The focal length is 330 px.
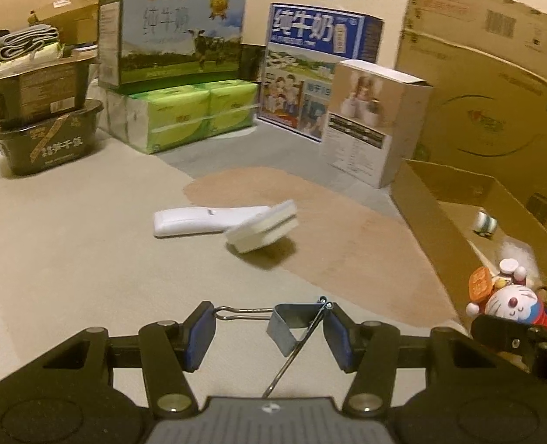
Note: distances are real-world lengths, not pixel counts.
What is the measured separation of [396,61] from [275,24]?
0.865 ft

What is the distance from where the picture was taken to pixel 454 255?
320 millimetres

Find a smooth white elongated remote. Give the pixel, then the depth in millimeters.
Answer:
[200, 222], 354 millimeters

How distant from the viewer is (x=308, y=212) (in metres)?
0.426

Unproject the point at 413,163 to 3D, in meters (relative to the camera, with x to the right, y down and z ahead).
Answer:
(0.215, -0.091, 0.466)

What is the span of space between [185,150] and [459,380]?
21.26 inches

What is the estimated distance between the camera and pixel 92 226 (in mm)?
344

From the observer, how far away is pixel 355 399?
0.197ft

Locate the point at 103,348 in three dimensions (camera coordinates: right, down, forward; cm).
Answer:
(-4.7, 3.5, 7.7)

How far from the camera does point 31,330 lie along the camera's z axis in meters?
0.215

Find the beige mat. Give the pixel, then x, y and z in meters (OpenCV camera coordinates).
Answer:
(60, 258), at (-0.225, 0.038, 0.291)

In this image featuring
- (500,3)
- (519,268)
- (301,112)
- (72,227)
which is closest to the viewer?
(519,268)

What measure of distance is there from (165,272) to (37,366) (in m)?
0.248

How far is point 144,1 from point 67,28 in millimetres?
865

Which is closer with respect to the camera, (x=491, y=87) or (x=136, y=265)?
(x=136, y=265)

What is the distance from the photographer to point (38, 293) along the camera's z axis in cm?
24.9

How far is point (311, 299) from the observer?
0.301m

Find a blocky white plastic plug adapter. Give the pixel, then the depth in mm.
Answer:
(263, 232), 304 mm

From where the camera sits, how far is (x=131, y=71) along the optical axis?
0.471 m

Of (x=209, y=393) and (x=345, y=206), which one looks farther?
(x=345, y=206)
